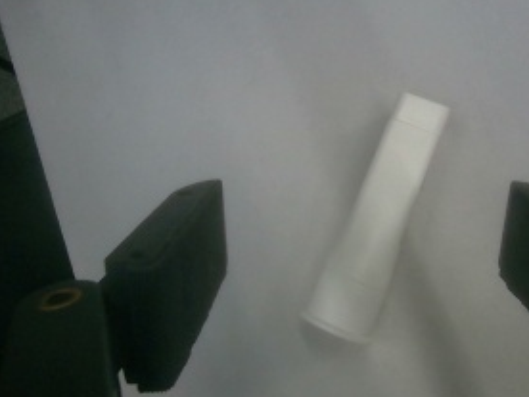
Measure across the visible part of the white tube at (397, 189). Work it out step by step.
Real span ≈ 9.0 cm
Endpoints: (331, 336), (436, 104)
Span in pixels = sqrt((436 - 331)^2 + (336 - 104)^2) = 255 px
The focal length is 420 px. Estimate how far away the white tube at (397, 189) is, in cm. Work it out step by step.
Depth = focal length * real span / span in pixels = 420 * 9.0 / 255 = 14.8 cm
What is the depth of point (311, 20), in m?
0.19
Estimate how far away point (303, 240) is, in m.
0.17
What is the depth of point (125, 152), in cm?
18.1
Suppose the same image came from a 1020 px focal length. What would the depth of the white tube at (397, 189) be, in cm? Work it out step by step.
Depth = focal length * real span / span in pixels = 1020 * 9.0 / 255 = 36.0 cm
